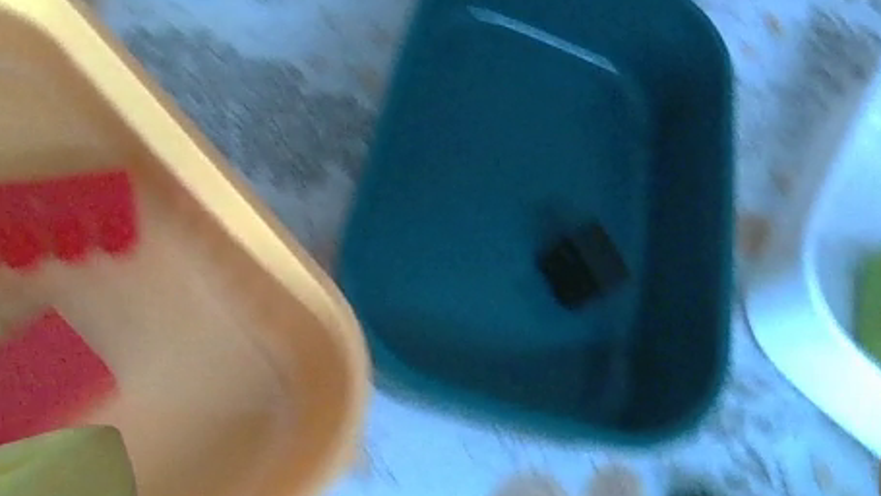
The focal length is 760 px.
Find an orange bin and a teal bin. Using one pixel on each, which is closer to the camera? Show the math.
Orange bin: pixel (227, 340), depth ≈ 29.6 cm
Teal bin: pixel (537, 252), depth ≈ 36.9 cm
Depths: 29.6 < 36.9
Closer to the camera: orange bin
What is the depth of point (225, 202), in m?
0.26
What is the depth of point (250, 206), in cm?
25.7
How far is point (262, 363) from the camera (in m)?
0.30
